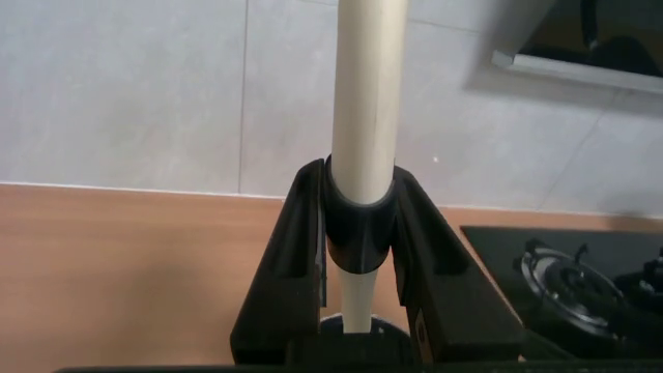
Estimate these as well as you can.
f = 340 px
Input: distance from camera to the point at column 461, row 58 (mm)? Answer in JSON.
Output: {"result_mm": 604}
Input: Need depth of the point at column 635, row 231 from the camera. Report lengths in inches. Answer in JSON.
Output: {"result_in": 34.9}
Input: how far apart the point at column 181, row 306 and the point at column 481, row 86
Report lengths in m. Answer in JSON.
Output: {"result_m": 0.644}
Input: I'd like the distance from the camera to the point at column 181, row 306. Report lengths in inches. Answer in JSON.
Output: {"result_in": 19.8}
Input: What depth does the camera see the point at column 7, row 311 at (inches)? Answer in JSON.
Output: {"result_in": 17.1}
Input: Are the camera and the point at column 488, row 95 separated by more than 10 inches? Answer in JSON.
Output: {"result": true}
